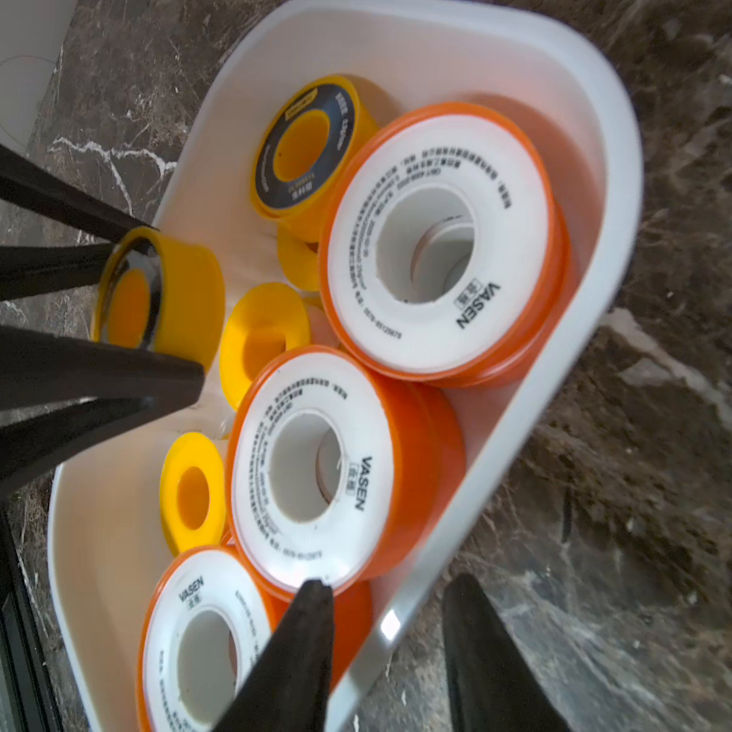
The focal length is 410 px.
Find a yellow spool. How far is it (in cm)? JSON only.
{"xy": [163, 293], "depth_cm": 12.4}
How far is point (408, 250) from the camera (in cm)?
12.7
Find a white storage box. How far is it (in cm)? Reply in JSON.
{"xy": [505, 59], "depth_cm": 10.1}
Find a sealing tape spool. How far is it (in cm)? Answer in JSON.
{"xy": [480, 250], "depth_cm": 10.8}
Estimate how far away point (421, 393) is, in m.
0.128
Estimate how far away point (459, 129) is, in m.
0.112
